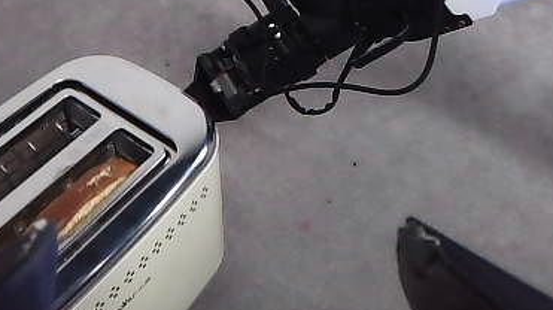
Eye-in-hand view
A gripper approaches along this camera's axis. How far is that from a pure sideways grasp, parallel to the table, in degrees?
52
